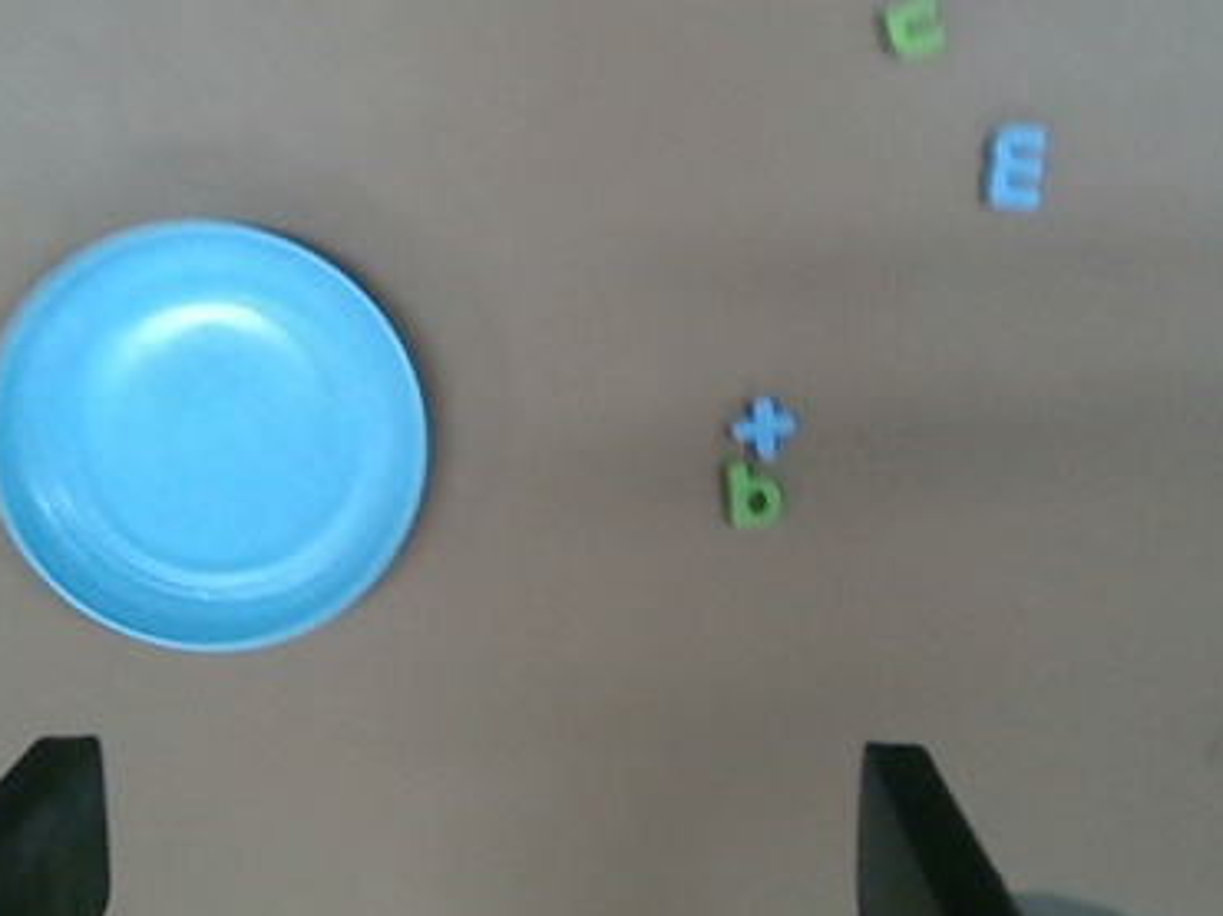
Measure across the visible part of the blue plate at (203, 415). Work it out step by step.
Physical span ≈ 19.8 cm
Edges: (203, 223), (203, 646)
Apparent span = 646 - 223 = 423 px
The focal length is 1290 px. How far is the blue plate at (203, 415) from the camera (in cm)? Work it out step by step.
Depth = focal length × physical span / apparent span = 1290 × 19.8 / 423 = 60.4 cm
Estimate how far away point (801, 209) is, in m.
0.611
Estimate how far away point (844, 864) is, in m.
0.659
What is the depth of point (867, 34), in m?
0.601
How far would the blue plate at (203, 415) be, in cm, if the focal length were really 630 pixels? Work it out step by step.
Depth = focal length × physical span / apparent span = 630 × 19.8 / 423 = 29.5 cm
